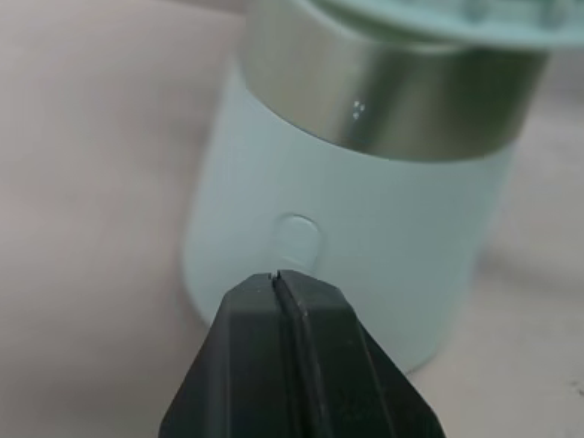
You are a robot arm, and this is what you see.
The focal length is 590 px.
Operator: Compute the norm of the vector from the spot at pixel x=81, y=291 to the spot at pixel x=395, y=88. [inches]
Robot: ~3.9 inches
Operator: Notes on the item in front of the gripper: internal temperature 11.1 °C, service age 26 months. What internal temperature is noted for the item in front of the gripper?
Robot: 11.1 °C
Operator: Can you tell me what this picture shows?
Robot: A dark gripper is close to a pale blue-green object with a shiny band around it, resting on a light, blurry surface.
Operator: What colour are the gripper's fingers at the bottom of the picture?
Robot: The gripper's fingers are black.
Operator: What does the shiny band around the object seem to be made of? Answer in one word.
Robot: Metal
